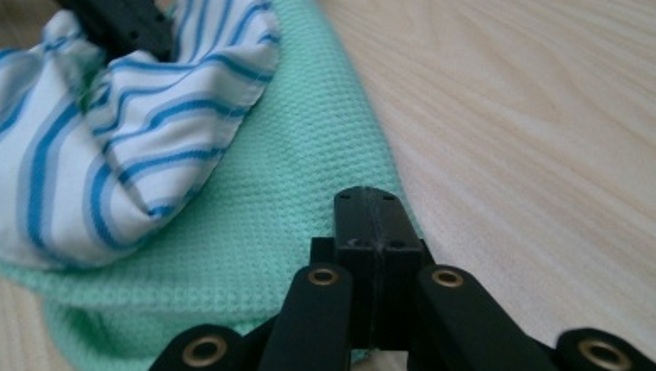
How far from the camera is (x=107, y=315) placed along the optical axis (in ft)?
0.294

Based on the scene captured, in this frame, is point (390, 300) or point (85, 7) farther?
point (85, 7)

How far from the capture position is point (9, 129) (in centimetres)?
9.3

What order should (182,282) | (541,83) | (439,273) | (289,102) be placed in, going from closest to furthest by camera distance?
(439,273) < (182,282) < (289,102) < (541,83)

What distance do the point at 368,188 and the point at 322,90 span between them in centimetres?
3.9

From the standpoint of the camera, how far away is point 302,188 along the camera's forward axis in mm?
102

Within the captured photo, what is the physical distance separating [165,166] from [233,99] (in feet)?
0.112

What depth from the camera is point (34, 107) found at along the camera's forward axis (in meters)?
0.096

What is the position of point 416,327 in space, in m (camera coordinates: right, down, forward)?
(0.017, 0.027, 0.070)

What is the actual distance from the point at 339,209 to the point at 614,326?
0.260 feet

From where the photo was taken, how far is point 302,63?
0.421 ft

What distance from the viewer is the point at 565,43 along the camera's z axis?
0.150 m

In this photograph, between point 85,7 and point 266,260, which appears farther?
point 85,7

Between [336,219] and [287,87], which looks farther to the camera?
[287,87]

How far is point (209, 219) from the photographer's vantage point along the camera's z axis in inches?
4.03

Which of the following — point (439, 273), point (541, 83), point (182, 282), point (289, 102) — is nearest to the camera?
point (439, 273)

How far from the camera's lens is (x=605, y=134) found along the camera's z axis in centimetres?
12.5

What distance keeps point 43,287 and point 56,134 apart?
0.038m

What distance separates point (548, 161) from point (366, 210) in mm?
76

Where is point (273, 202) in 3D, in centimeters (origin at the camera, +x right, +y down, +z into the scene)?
(-1.5, 0.5, 10.2)

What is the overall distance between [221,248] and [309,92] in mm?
56

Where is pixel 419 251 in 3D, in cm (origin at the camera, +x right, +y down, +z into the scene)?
(1.8, 1.3, 7.2)

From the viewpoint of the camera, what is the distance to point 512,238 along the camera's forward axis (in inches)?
4.35
